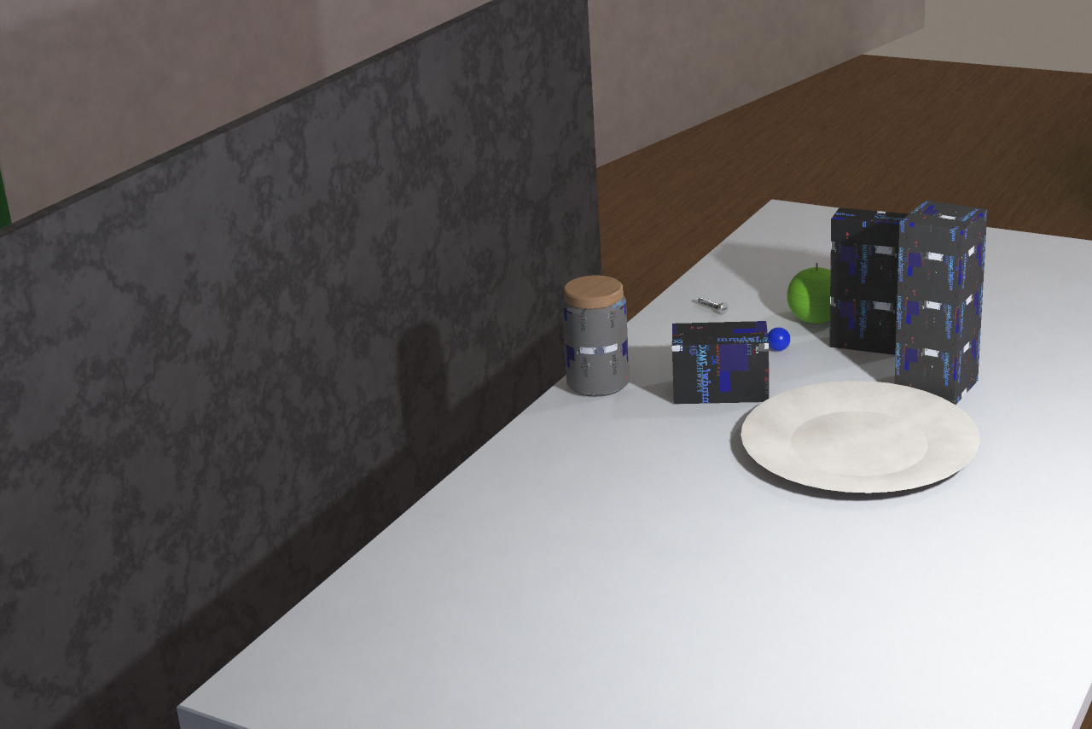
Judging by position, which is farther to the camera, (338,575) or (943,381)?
(943,381)

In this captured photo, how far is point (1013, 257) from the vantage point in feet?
7.715

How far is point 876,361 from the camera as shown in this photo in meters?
2.084

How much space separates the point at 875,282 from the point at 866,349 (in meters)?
0.094

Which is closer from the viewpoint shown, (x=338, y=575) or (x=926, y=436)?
(x=338, y=575)

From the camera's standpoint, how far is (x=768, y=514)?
1774 mm

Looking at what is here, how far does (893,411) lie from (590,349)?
363mm

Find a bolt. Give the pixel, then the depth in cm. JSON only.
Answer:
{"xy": [714, 305], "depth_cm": 224.5}

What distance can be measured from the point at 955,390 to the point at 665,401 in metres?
0.339

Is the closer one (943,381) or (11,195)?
(943,381)

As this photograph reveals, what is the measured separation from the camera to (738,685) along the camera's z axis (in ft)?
4.965

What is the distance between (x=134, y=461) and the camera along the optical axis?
1.902 m

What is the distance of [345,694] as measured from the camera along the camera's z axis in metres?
1.537

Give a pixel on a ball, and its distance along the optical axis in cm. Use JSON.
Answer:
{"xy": [779, 339], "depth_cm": 210.9}

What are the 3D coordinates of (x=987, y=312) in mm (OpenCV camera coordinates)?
(577, -67, 2192)

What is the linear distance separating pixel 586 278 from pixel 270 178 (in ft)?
1.317

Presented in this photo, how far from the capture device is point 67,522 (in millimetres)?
1824

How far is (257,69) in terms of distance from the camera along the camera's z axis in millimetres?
4447

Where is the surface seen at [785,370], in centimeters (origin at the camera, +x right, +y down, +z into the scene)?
(29.7, 0.7, 207.9)
